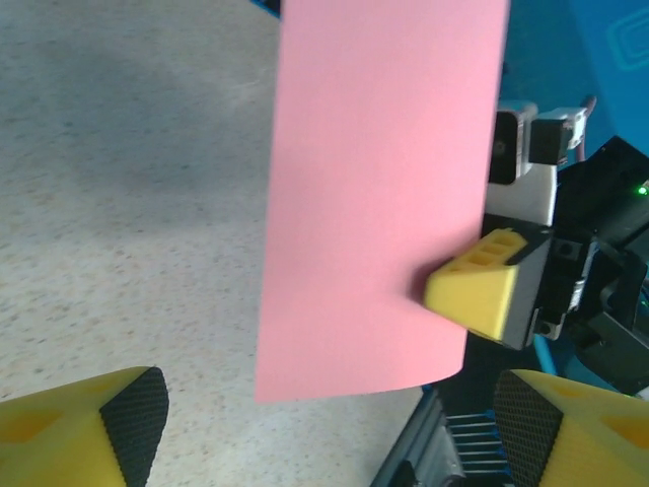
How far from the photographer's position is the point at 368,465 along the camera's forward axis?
0.504 metres

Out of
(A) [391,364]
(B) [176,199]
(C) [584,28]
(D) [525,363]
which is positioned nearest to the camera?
(A) [391,364]

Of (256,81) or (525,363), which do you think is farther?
(525,363)

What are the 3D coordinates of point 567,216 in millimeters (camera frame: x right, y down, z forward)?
(160, -17, 259)

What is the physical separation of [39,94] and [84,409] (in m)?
0.309

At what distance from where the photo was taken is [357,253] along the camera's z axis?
16.1cm

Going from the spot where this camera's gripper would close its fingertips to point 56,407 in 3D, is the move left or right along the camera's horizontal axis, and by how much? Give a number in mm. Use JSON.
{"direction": "left", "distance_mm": 49}

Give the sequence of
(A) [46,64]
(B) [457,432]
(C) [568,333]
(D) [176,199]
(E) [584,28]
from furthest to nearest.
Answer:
(B) [457,432] > (E) [584,28] > (D) [176,199] > (A) [46,64] > (C) [568,333]

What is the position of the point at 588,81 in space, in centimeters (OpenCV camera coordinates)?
(41.0, -25.0, 60.6)

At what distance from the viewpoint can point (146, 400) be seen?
0.084m

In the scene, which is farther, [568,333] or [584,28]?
[584,28]

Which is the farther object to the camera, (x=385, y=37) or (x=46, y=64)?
(x=46, y=64)

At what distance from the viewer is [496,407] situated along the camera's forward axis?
0.302ft

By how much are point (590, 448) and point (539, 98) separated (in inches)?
28.08

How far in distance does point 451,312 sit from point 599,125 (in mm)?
599

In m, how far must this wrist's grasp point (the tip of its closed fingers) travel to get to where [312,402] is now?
0.387

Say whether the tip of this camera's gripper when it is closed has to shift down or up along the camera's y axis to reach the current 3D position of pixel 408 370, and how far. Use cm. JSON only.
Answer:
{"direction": "down", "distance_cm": 2.6}

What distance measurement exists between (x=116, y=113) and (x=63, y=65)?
0.049 meters

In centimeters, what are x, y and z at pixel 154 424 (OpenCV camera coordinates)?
(-3.8, 4.1, 8.8)

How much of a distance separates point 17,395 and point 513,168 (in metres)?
0.310

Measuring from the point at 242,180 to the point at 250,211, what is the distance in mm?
39

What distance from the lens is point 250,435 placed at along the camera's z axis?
360 millimetres

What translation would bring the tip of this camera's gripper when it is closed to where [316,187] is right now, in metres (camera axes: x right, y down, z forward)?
(-0.004, -0.055, 0.055)

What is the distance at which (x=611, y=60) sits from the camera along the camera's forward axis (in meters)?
0.586

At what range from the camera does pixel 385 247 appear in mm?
166

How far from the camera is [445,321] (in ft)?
0.628

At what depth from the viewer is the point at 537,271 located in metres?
0.190
